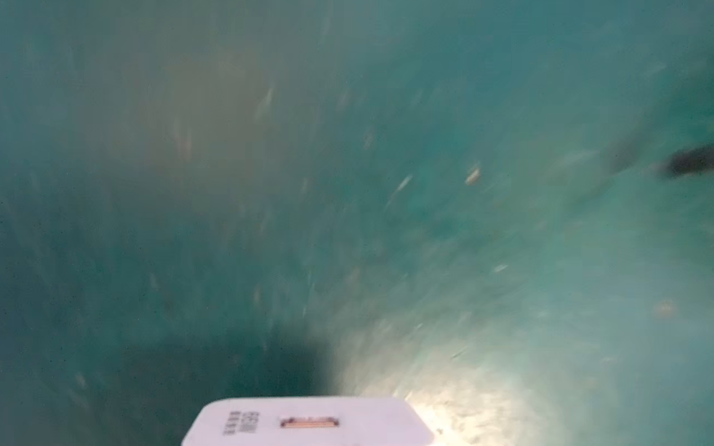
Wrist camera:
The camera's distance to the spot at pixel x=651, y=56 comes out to 16.9 cm.
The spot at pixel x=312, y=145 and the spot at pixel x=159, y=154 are 4.9 cm apart.
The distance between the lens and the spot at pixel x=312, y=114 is 13.1 cm.
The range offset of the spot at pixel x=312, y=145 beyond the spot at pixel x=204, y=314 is 2.0 cm.
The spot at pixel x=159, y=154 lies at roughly 11.6 cm from the camera.
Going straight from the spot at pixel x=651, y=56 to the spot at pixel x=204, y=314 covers 18.7 cm.
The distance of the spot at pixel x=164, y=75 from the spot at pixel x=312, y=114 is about 4.9 cm.
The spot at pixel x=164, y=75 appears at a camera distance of 12.2 cm.
